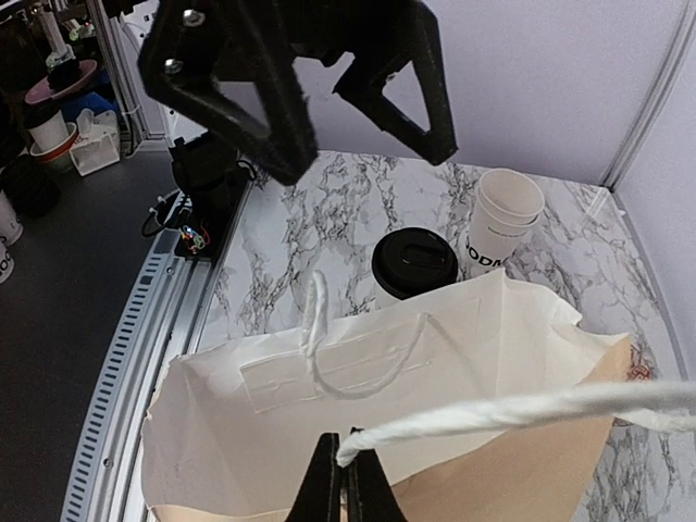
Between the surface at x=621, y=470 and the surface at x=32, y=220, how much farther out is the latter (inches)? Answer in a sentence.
It's 9.6 inches farther away.
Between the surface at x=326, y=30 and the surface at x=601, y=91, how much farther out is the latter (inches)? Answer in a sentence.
It's 14.8 inches farther away.
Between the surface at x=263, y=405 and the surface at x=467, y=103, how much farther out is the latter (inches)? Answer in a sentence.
It's 15.7 inches farther away.
